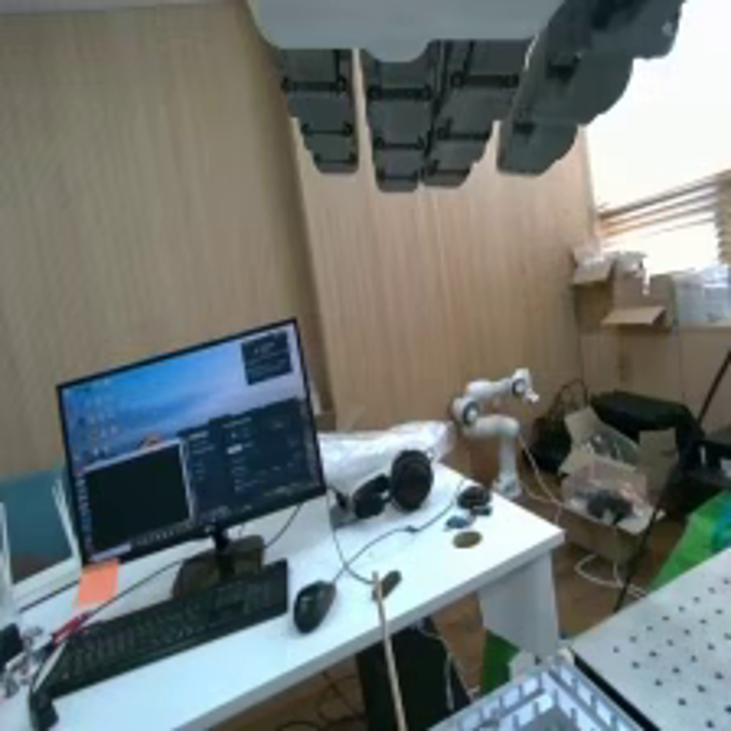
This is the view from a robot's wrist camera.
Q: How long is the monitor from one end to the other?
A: 54.5 centimeters
